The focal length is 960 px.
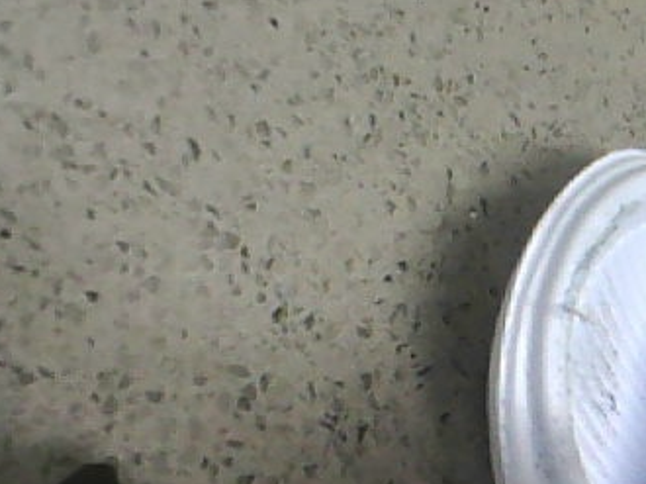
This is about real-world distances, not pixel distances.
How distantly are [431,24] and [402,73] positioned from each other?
1.4 cm

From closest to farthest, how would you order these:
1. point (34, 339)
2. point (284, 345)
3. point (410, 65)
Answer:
point (34, 339) → point (284, 345) → point (410, 65)

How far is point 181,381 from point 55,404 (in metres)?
0.018

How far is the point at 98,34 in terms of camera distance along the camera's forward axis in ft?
0.474

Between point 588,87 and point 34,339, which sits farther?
point 588,87

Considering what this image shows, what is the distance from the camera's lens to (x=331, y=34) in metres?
0.169

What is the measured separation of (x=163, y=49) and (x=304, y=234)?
0.035 meters

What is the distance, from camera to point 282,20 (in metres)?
0.164

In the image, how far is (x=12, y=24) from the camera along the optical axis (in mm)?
138

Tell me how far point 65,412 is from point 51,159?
3.4cm

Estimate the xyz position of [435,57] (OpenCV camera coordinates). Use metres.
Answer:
(0.021, -0.035, 0.182)

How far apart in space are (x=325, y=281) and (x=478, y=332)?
1.37 inches

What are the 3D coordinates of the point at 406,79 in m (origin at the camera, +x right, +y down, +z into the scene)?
(0.015, -0.030, 0.177)

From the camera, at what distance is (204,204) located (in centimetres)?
14.9

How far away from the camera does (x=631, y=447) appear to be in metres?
0.164

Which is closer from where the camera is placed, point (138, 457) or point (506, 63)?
point (138, 457)

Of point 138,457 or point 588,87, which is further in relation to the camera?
point 588,87

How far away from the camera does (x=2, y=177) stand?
0.436 feet

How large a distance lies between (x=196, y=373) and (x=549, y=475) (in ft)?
0.179

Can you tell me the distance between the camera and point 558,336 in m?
0.144

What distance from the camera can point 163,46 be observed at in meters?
0.150

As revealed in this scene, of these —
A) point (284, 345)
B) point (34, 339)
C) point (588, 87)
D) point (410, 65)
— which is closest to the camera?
point (34, 339)

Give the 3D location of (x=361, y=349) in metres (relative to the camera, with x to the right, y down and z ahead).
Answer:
(0.006, 0.018, 0.160)
